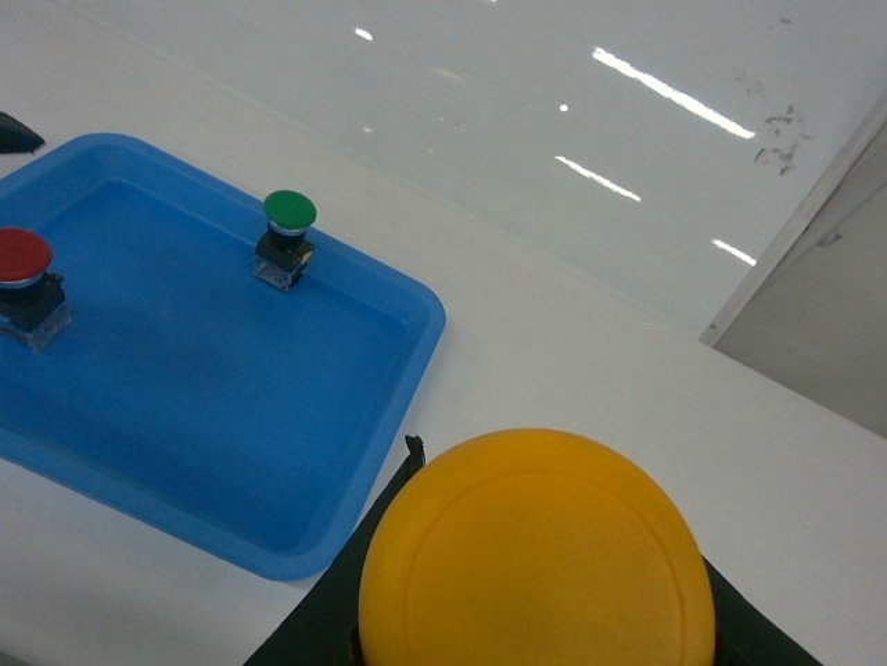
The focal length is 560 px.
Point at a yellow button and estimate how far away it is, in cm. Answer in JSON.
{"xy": [539, 554], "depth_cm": 6.3}
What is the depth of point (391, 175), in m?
0.606
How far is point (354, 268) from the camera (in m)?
0.460
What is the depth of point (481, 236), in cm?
59.5
